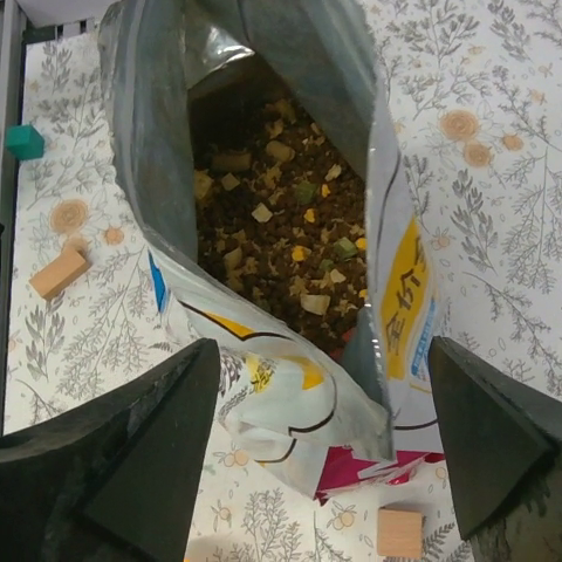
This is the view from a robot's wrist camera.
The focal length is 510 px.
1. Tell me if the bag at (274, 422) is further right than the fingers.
nope
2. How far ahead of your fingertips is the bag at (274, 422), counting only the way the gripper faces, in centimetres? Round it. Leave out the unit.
1
